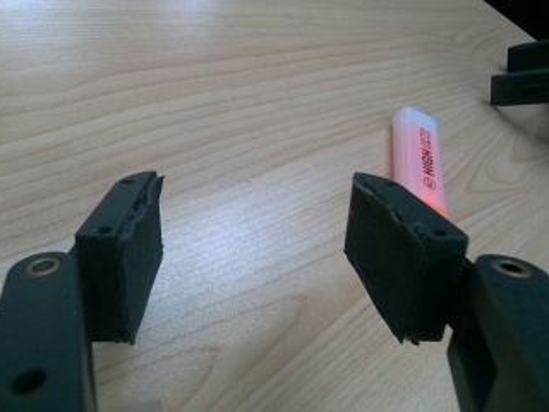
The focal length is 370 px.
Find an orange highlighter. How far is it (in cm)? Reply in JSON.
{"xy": [417, 157], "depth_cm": 19.3}
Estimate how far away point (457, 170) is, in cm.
22.3
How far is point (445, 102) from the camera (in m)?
0.270
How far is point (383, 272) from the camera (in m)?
0.089
